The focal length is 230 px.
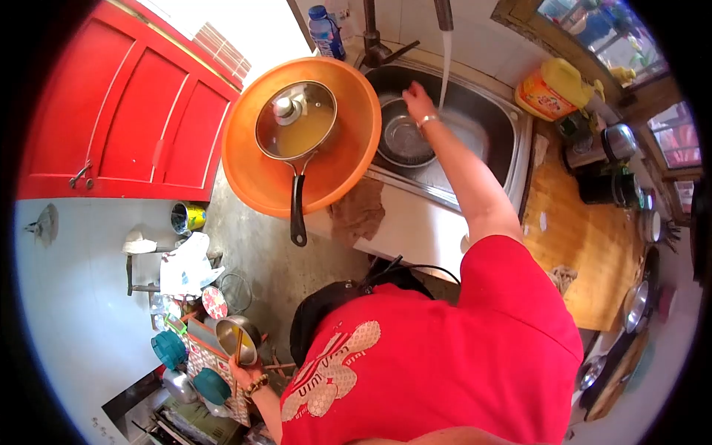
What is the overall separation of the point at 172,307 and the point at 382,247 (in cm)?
154.3

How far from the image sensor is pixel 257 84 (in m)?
0.418

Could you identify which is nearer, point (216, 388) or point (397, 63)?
point (397, 63)

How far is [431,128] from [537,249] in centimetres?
42.7

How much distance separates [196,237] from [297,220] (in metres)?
1.127

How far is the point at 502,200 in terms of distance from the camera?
0.310m

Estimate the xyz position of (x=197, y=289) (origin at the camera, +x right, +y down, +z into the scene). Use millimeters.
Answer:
(-1032, 368, 1104)

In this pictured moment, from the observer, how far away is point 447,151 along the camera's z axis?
0.372 metres

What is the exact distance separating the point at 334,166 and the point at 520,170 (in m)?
0.491

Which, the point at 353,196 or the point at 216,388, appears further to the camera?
the point at 216,388

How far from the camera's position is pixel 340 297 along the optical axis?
416 mm

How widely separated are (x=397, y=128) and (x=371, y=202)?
11.91 inches

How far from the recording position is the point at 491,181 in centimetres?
32.6

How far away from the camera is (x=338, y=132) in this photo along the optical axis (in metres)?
0.496

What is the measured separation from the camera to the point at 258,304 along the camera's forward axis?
135.9cm

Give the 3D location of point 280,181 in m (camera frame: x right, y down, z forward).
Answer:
(-0.200, -0.119, 0.516)

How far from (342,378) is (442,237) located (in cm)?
39.7

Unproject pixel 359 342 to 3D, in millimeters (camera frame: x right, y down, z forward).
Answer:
(-4, 130, 242)

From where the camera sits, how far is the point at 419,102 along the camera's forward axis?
0.410 meters

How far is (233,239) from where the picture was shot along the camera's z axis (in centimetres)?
133.8
